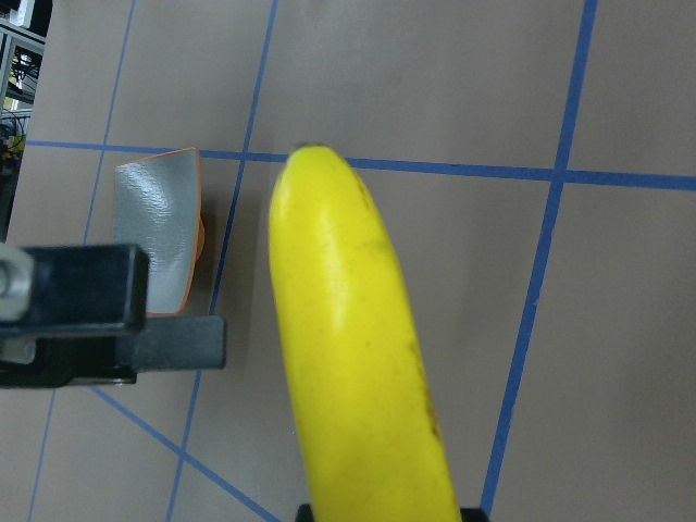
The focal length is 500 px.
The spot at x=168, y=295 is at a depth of 618 mm.
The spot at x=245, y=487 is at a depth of 584 mm.
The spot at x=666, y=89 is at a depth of 362 mm.
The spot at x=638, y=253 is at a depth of 361 mm.
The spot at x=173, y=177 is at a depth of 649 mm.
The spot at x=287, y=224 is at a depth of 153 mm.
